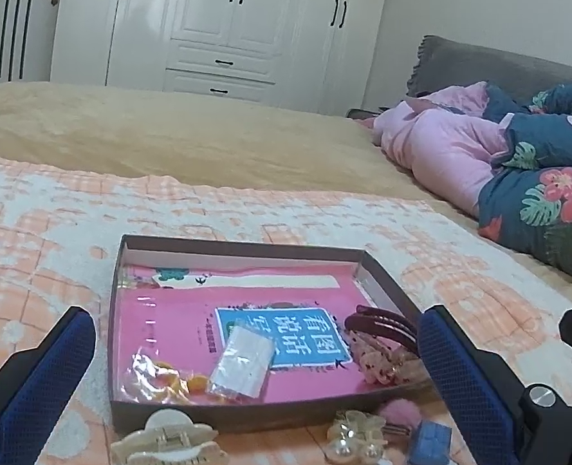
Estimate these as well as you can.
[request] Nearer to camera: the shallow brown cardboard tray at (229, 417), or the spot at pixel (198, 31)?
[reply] the shallow brown cardboard tray at (229, 417)
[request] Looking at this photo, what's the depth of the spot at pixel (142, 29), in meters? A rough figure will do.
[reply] about 2.22 m
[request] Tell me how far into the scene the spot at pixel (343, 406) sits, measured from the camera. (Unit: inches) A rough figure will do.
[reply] about 11 in
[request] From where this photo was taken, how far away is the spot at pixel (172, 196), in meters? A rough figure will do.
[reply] about 0.60 m
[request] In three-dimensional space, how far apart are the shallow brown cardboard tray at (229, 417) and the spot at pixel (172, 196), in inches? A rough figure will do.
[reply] about 16 in
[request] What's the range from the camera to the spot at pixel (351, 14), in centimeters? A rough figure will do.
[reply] about 266 cm
